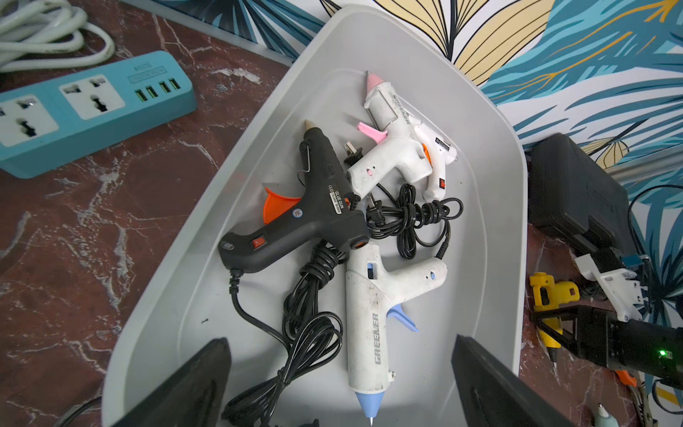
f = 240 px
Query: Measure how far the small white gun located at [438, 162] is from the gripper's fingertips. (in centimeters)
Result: It's 33.5 centimeters.
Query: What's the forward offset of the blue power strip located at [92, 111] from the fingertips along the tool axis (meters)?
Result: The blue power strip located at [92, 111]: 0.160 meters.
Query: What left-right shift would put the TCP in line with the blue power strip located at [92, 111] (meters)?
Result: Probably 0.216 meters left.
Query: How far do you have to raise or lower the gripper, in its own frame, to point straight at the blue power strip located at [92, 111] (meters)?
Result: You'd move 0.068 meters up.
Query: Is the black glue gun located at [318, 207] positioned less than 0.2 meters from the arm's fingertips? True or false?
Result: True.
